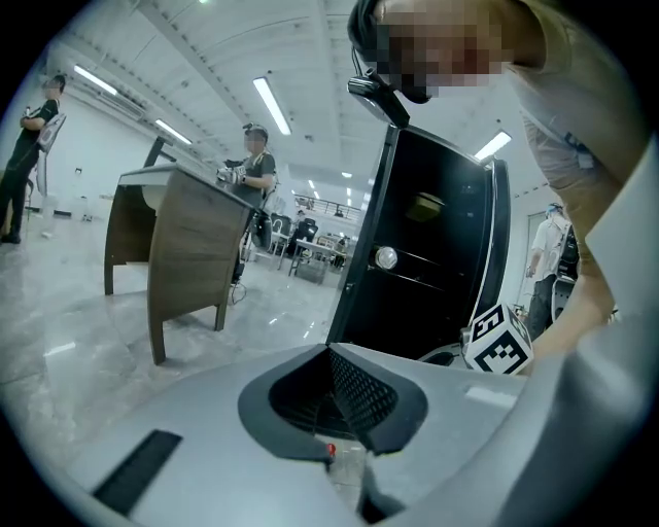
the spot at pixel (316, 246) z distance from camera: 3.3 m
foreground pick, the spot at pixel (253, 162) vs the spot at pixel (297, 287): the spot at pixel (253, 162)
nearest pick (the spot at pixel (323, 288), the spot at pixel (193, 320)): the spot at pixel (193, 320)
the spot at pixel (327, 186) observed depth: 4.2 m
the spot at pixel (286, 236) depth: 3.7 m
